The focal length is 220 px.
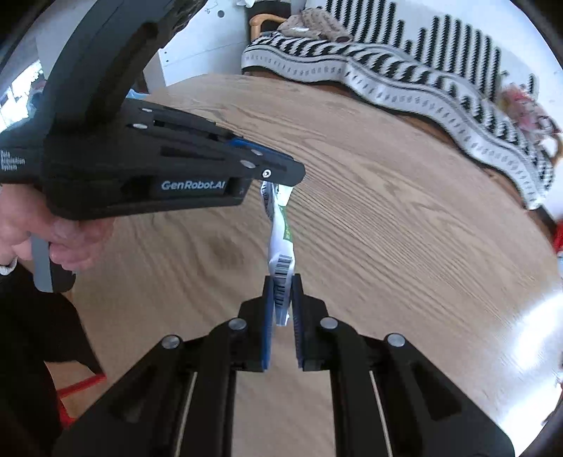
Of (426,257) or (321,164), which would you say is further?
(321,164)

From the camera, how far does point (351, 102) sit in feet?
1.153

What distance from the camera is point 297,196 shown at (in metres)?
0.216

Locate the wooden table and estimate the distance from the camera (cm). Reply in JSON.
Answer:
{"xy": [387, 218], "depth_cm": 19.9}

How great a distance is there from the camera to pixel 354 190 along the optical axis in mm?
220

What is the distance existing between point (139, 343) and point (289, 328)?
0.128 metres

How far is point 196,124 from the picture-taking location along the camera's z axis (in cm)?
12.2

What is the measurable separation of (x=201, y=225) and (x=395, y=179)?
22.5 centimetres

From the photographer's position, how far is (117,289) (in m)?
0.159

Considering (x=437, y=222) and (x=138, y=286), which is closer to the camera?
(x=138, y=286)

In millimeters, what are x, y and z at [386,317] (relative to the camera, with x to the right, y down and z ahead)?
(83, 69, 146)

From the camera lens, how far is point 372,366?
2.49 inches

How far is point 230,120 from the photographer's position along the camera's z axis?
313 mm

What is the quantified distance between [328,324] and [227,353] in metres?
0.039

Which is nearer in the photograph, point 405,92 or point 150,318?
point 150,318

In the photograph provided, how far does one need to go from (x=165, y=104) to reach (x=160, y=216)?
1.235 ft

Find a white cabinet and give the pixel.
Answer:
(197, 46)

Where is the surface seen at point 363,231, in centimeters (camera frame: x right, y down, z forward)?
(7.6, 0.1, 19.1)

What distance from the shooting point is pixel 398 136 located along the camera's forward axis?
288mm
